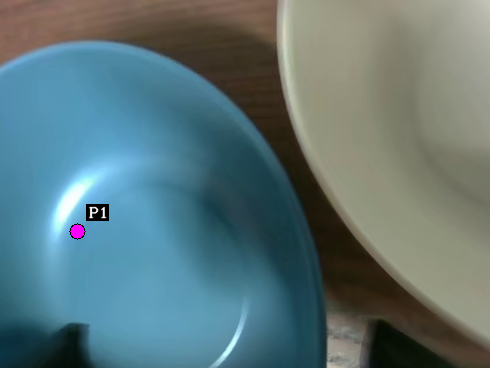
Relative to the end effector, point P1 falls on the left.
